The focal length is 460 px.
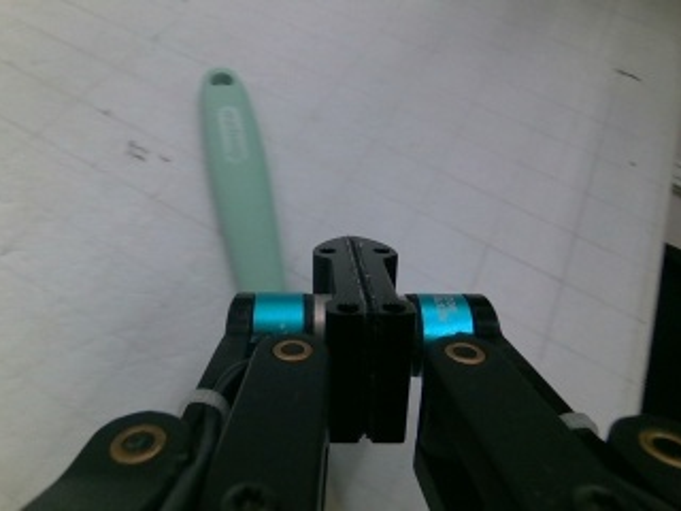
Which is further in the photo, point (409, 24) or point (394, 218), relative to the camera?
point (409, 24)

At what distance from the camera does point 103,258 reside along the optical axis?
0.410ft

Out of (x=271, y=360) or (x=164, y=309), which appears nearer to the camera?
(x=271, y=360)

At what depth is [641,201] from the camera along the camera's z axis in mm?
168

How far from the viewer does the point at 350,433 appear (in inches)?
3.12

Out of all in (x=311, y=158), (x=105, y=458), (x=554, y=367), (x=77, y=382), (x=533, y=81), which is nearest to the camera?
(x=105, y=458)

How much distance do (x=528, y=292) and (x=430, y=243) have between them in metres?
0.032

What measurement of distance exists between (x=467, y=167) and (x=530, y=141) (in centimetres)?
3.1

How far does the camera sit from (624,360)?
0.135 m

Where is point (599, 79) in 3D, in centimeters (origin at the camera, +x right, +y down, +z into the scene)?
(10.7, -7.3, 20.0)

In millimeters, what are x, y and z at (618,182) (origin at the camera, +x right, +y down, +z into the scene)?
(98, -26, 171)

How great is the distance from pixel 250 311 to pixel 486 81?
0.153 metres

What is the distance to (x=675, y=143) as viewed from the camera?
187 millimetres

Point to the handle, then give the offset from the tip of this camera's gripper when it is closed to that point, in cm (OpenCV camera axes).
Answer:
(241, 179), offset (-3.2, -3.1, 2.7)

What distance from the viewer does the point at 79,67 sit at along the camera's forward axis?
0.160 meters

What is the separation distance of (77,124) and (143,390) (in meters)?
0.094

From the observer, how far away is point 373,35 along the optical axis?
0.633ft

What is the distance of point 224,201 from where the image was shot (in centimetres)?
13.7
